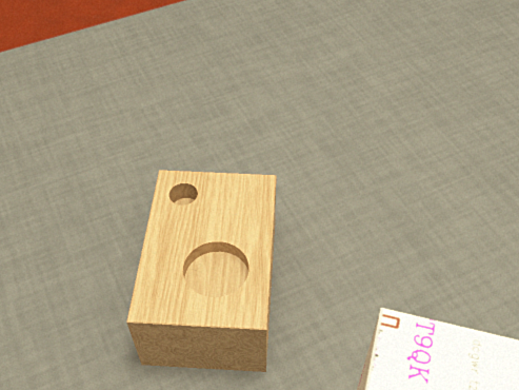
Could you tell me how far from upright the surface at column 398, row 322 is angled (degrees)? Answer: 90
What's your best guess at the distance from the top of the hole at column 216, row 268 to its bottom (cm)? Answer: 1.0
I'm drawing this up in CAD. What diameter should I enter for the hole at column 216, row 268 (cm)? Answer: 3.7
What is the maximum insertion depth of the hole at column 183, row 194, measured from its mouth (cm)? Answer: 1.4
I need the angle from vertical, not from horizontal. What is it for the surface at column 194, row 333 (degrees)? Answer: 0
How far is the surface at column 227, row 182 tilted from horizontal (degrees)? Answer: 0
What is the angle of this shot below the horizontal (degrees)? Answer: 50
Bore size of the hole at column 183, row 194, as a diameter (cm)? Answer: 1.8
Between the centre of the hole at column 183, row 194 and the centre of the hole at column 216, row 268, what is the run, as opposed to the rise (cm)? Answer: 5.9
